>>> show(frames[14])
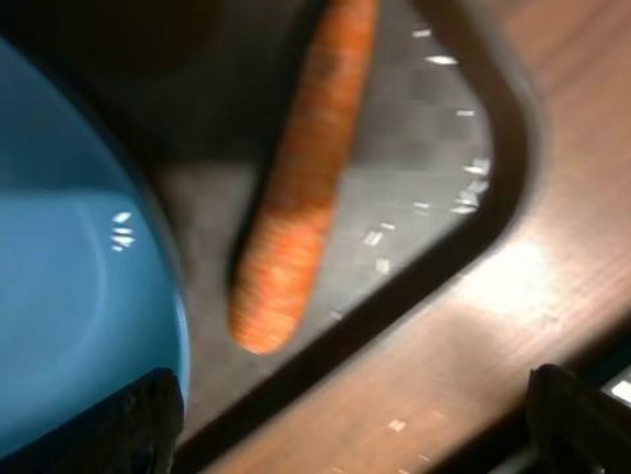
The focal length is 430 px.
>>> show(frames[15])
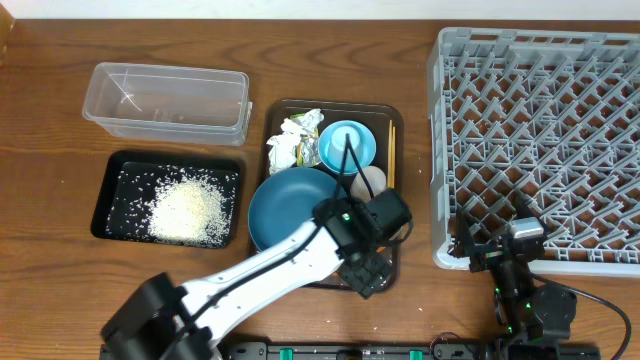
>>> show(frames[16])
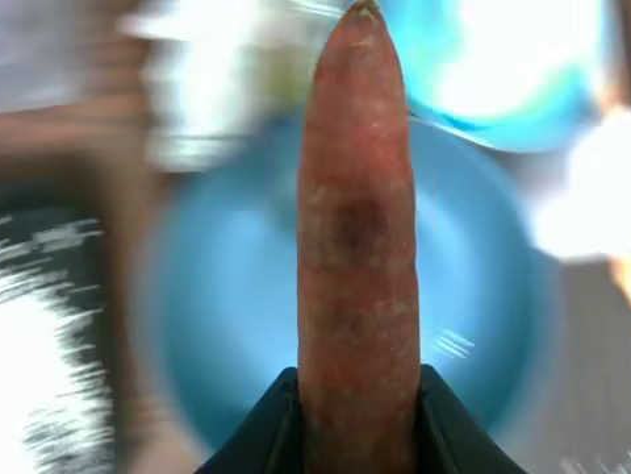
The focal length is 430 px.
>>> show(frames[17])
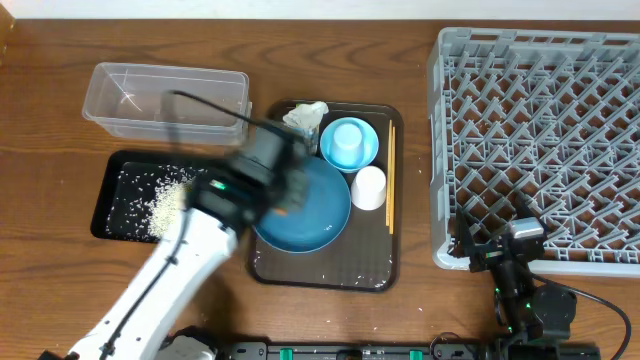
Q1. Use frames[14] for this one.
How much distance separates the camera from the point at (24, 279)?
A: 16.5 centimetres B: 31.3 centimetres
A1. A

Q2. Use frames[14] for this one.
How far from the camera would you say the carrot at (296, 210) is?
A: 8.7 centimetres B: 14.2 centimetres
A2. B

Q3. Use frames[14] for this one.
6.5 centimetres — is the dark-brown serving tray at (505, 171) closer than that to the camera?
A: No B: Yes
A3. A

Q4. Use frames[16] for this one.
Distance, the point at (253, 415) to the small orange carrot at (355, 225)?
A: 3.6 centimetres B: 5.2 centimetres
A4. A

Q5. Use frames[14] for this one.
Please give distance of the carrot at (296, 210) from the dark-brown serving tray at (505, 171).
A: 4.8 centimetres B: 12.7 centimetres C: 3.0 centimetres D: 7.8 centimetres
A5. D

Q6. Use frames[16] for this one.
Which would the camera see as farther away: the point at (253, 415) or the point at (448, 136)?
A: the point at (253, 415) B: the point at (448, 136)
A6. B

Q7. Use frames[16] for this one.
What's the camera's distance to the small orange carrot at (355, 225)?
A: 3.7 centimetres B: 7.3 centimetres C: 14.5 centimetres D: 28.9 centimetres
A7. B

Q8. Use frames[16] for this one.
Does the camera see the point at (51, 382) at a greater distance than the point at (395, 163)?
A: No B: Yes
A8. B

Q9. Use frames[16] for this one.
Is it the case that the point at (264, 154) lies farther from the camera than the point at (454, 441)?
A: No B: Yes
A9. B

